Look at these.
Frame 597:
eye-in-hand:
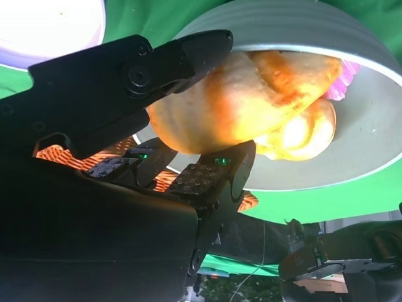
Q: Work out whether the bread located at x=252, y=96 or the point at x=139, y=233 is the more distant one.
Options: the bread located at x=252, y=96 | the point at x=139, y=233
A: the bread located at x=252, y=96
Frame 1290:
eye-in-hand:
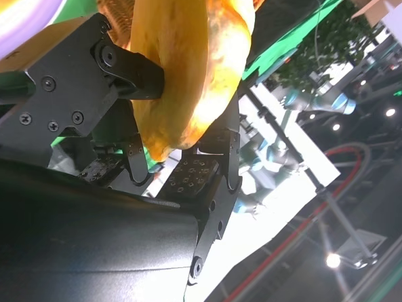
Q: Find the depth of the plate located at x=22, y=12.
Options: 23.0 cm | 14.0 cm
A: 23.0 cm
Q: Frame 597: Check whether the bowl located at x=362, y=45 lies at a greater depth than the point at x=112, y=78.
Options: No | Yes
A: Yes
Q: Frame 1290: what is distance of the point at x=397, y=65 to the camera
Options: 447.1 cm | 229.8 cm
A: 447.1 cm
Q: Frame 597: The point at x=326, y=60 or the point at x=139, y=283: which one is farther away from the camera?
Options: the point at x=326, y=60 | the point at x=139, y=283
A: the point at x=326, y=60
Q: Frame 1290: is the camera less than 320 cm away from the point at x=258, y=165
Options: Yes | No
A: Yes
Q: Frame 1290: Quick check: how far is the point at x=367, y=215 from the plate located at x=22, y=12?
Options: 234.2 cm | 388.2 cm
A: 388.2 cm
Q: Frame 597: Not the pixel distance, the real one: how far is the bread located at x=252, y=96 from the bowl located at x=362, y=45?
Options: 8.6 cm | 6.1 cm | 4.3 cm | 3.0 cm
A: 6.1 cm
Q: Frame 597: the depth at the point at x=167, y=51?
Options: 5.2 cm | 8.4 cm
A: 8.4 cm
